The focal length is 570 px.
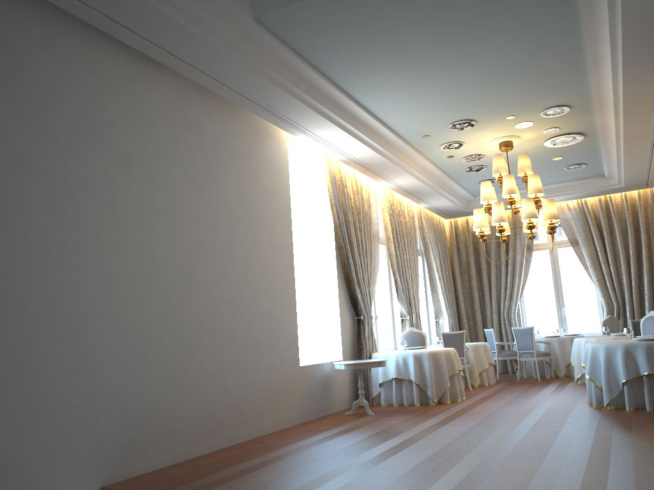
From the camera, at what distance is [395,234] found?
11.7 meters

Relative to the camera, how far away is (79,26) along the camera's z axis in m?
5.27

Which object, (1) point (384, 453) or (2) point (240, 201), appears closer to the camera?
(1) point (384, 453)

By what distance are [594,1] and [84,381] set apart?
236 inches

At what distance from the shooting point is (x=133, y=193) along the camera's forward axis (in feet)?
18.3

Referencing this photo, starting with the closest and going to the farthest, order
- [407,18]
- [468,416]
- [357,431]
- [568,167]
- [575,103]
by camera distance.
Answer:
[407,18] → [357,431] → [468,416] → [575,103] → [568,167]

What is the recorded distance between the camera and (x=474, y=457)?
5.03 meters

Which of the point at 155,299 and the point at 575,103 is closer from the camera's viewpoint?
the point at 155,299

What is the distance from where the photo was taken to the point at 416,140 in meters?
9.55

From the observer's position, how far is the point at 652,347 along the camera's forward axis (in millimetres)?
7060

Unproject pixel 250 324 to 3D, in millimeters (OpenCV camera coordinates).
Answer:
(-956, 988, 7035)

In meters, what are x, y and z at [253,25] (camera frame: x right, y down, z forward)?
(-0.74, -2.20, 5.67)

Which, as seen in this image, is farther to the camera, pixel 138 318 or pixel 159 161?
pixel 159 161

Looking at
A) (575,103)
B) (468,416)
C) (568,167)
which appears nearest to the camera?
(468,416)

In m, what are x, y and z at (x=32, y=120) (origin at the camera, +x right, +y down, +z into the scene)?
(-2.44, -1.03, 4.70)

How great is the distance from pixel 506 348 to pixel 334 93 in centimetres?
832

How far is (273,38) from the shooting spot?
19.6ft

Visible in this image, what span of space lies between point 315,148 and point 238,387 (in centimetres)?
428

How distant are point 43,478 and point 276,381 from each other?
3.37 meters

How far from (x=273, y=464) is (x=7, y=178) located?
11.1ft

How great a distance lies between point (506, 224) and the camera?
1012cm

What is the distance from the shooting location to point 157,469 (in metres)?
5.40

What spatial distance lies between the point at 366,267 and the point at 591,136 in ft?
14.9
